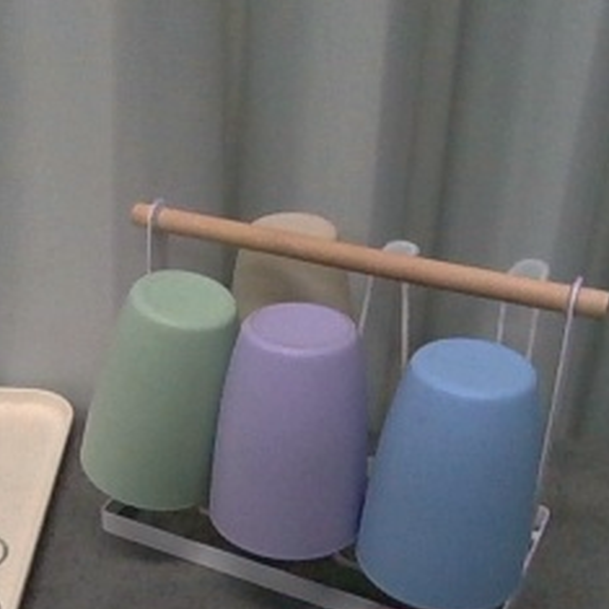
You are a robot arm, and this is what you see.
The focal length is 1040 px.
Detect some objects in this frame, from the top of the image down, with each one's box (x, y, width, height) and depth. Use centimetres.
1. plastic cup: [233, 213, 119, 106]; 57.6 cm
2. plastic cup: [80, 270, 158, 241]; 51.3 cm
3. plastic cup: [210, 303, 158, 257]; 46.9 cm

